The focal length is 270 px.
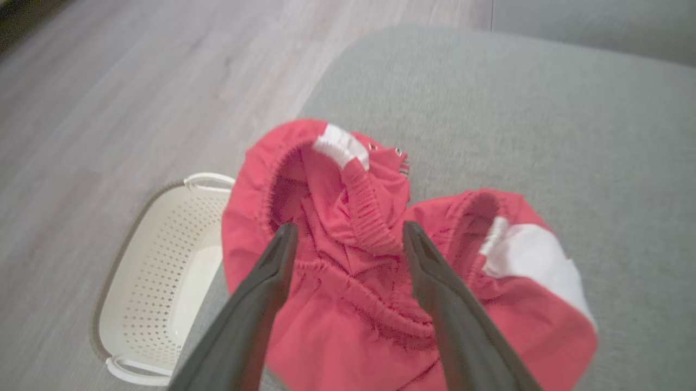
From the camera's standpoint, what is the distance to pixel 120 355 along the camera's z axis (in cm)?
37.4

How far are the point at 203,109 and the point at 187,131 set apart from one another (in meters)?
0.08

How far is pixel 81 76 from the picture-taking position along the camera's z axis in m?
0.90

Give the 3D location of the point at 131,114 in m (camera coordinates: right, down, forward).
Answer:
(-0.665, -0.288, 0.795)

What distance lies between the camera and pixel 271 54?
867 mm

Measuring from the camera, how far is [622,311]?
135mm

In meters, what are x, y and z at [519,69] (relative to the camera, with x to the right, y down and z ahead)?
(0.150, -0.121, 0.227)

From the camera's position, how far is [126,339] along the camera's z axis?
0.41m

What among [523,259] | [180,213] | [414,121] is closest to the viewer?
[523,259]

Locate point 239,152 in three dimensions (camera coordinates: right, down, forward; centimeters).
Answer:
(-28.8, -14.7, 70.7)

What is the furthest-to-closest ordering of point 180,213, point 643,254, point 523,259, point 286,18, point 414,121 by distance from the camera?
point 286,18 > point 180,213 > point 414,121 > point 643,254 > point 523,259

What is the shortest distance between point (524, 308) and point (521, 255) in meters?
0.02

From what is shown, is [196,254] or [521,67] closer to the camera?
[521,67]

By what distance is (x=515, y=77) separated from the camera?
222 mm

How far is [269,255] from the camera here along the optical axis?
8.8 cm

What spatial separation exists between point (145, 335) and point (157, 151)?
507 mm

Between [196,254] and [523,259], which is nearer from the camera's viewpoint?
[523,259]

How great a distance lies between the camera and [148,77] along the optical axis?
33.91 inches

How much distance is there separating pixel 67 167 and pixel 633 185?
1.14 metres

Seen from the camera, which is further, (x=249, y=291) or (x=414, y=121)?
(x=414, y=121)

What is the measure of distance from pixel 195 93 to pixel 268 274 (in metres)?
0.94

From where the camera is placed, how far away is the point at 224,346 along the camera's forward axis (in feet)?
0.20

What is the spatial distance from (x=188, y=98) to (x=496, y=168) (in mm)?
916
